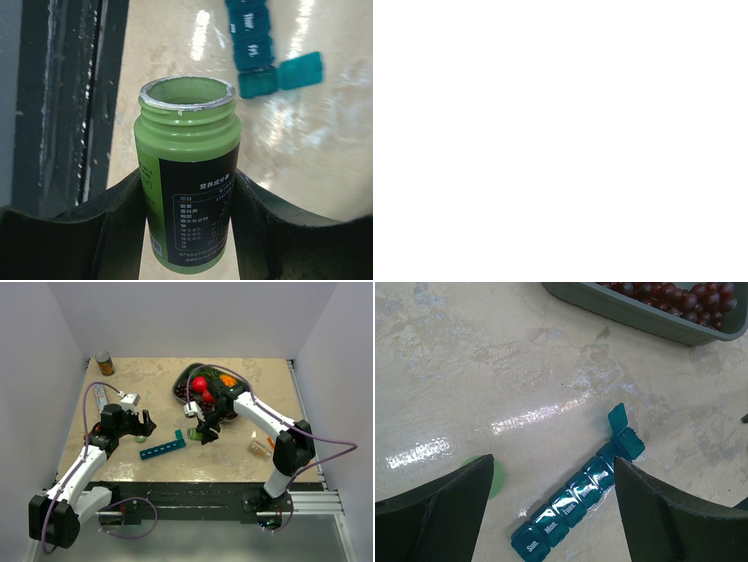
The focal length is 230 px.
Is the strip @ (x=573, y=506) on the gripper's right or left side? Tell me briefly.
Answer:
That's right.
Along the tool's pointing axis, how far past the tip is the strip @ (x=573, y=506)? A rough figure will do. Tell me briefly.
Answer:
Something like 22mm.
